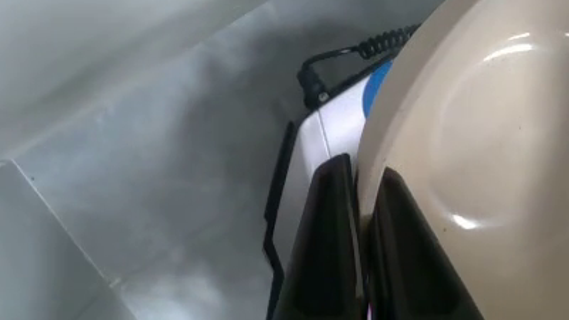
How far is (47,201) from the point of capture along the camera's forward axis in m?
0.68

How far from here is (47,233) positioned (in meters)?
0.64

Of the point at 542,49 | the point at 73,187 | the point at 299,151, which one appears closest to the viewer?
the point at 542,49

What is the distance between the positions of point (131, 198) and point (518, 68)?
62.0cm

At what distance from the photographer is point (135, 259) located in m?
0.71

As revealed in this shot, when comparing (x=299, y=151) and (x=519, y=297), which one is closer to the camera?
(x=519, y=297)

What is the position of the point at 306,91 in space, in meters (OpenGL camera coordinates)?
(0.027, 0.079, -0.548)

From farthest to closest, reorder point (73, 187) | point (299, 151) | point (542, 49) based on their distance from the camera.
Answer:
point (73, 187) → point (299, 151) → point (542, 49)

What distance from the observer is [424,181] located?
0.595 feet

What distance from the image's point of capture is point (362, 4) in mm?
749

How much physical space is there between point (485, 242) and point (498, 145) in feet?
0.14

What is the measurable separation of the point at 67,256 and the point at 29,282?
10.5cm

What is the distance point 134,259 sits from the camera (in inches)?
27.79

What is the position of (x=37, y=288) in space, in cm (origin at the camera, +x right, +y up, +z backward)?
(-28.6, -15.0, -54.7)

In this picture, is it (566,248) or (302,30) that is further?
(302,30)

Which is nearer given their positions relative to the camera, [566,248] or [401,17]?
[566,248]

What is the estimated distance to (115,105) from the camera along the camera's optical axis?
689 mm

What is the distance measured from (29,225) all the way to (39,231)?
0.050 feet

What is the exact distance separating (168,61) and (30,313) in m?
0.36

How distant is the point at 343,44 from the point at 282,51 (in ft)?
0.33

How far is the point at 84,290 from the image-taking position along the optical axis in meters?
0.63

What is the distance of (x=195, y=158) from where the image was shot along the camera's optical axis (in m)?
0.71

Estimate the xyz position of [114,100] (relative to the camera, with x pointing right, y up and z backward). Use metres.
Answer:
(-0.240, 0.083, -0.685)
